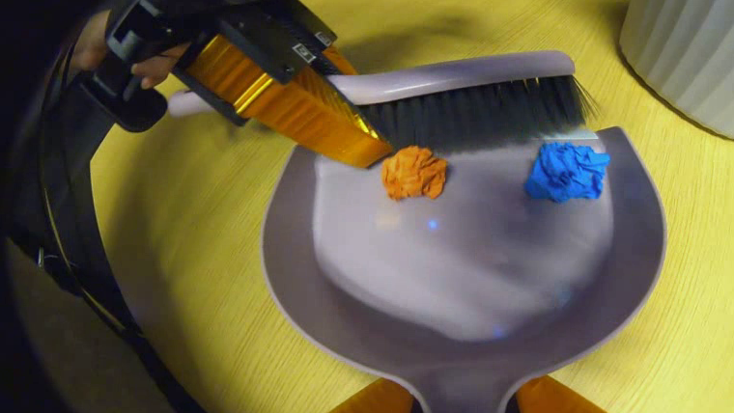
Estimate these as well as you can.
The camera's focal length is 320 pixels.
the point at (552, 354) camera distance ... 101 mm
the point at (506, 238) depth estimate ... 160 mm
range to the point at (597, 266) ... 130 mm
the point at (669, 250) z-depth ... 123 mm
